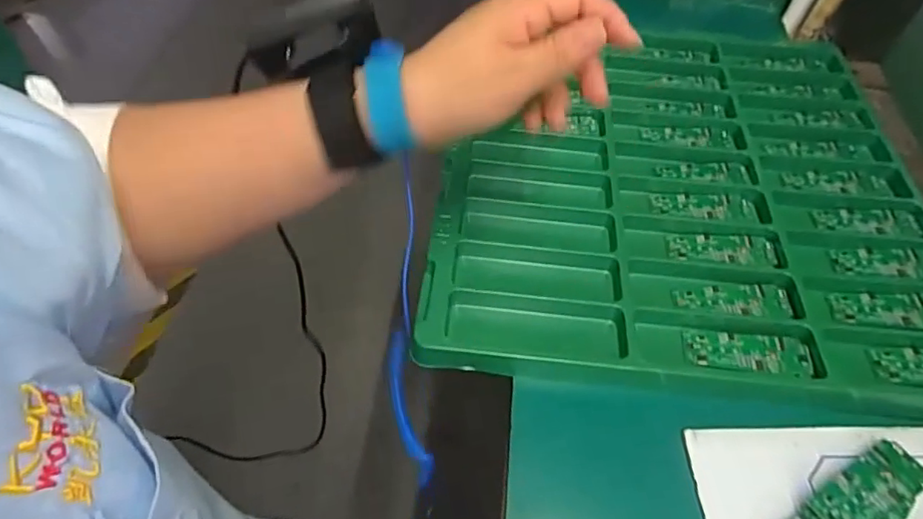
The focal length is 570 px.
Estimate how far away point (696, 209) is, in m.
0.440
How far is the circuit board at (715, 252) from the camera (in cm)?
41.4
